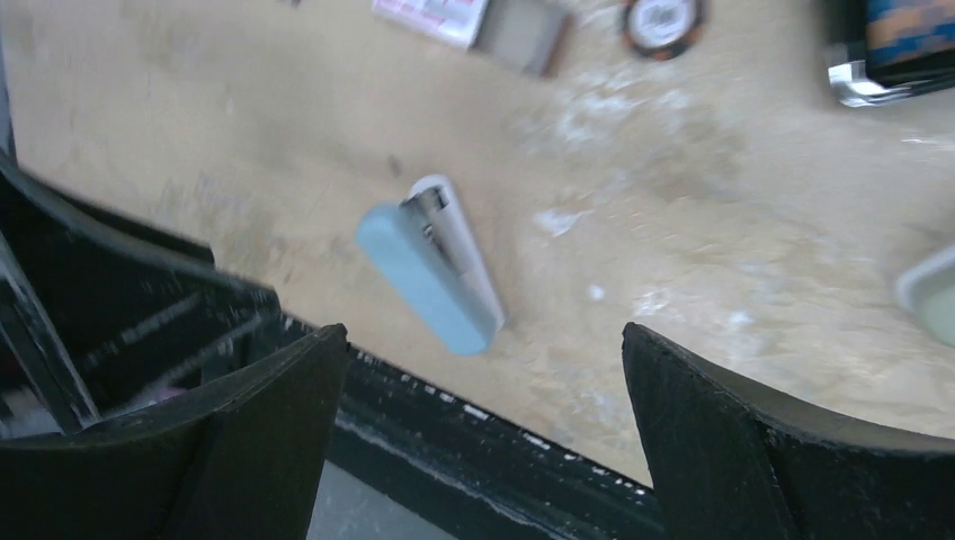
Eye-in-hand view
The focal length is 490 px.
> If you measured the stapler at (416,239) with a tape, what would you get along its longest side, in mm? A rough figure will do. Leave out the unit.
95
